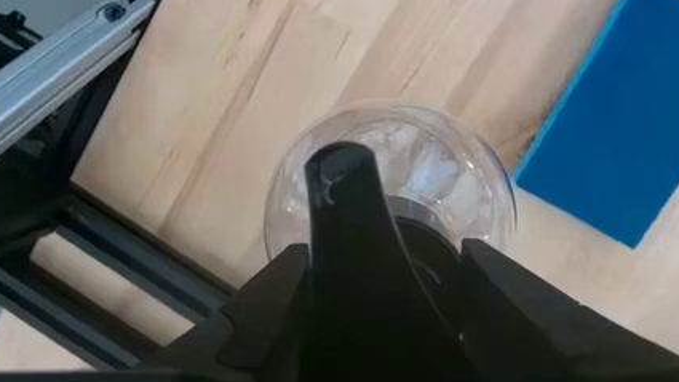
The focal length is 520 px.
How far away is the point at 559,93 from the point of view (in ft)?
0.796

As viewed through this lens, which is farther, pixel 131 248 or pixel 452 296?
pixel 131 248

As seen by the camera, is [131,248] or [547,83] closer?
[547,83]

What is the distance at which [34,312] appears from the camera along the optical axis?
0.268 metres

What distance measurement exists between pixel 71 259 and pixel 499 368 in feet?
0.856

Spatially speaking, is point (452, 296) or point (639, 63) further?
point (639, 63)

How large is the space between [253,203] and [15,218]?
4.28 inches

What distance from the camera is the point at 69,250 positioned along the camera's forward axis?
27.7 cm

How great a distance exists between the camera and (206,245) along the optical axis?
0.275 meters

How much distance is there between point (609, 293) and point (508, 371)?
212 millimetres

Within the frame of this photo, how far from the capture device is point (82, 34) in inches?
9.44

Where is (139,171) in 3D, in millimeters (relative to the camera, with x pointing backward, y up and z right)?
(-272, 10, -106)

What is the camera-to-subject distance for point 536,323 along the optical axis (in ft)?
0.230

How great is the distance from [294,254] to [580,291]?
0.687 ft

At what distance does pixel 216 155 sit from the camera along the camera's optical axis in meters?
0.266

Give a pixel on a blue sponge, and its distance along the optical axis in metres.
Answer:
(644,111), 0.229 metres

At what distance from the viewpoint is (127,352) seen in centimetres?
26.8

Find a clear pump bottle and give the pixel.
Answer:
(457, 181)

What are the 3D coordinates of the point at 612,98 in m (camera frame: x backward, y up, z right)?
(-0.230, 0.042, 0.122)
